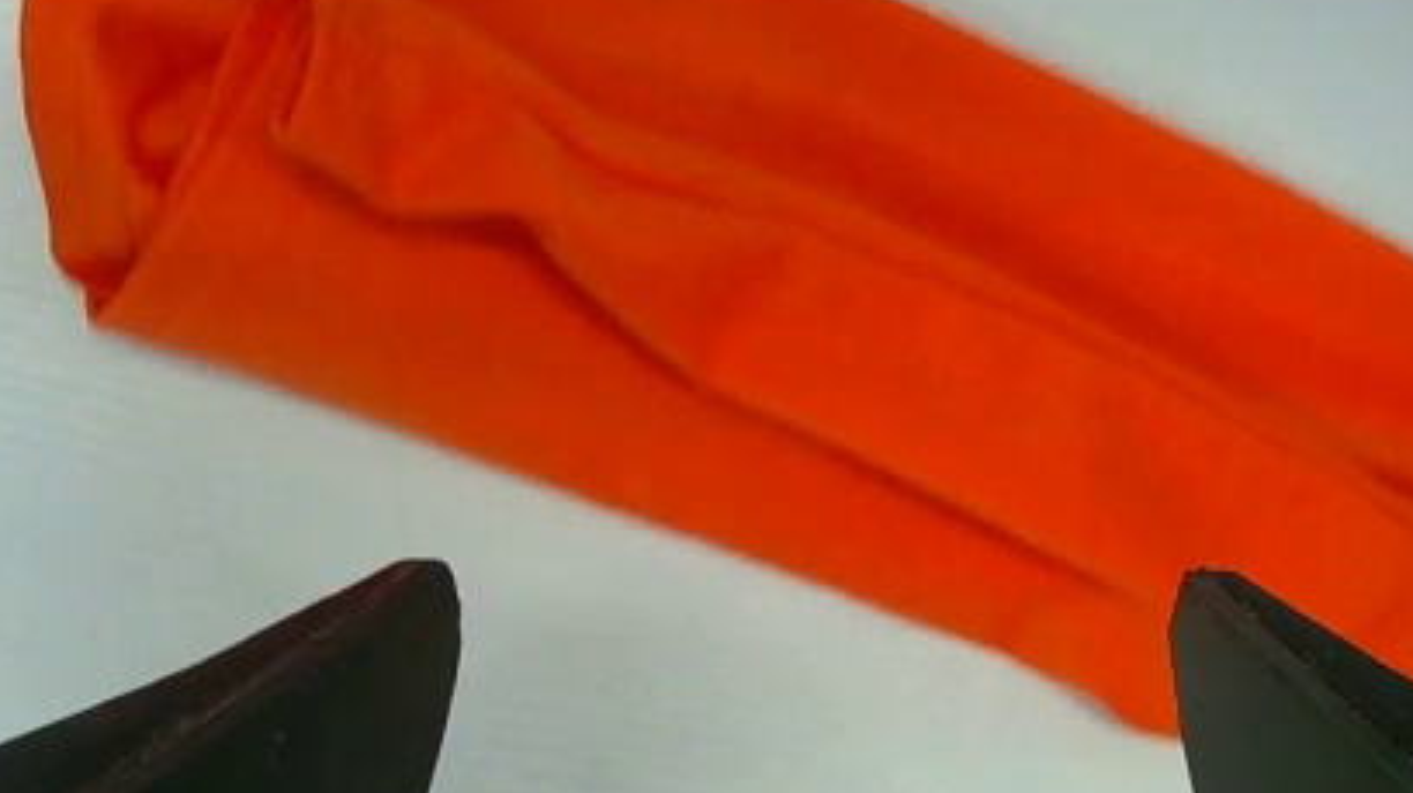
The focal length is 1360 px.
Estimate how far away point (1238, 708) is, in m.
0.123
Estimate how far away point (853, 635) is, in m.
0.337
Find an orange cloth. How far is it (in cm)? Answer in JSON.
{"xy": [438, 126], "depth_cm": 22.7}
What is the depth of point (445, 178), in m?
0.229
